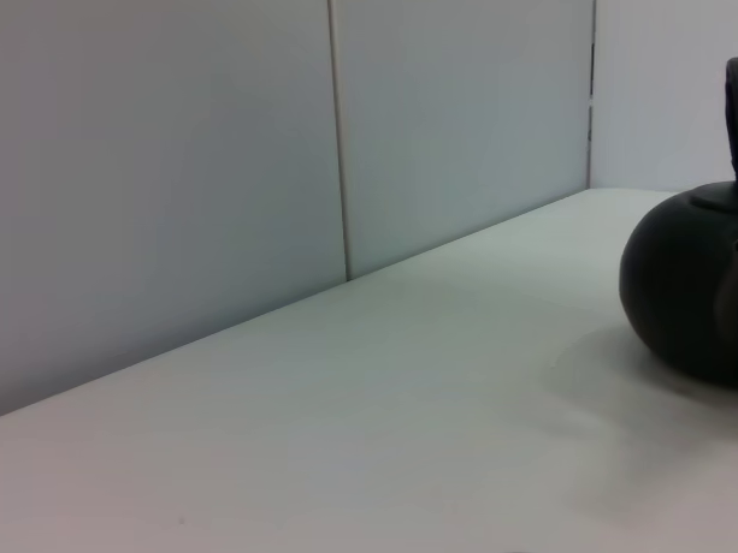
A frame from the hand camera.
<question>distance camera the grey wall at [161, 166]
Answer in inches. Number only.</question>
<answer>17.6</answer>
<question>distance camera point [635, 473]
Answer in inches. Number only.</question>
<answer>12.0</answer>
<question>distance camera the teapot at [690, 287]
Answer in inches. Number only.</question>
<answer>13.6</answer>
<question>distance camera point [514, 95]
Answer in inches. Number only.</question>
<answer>28.0</answer>
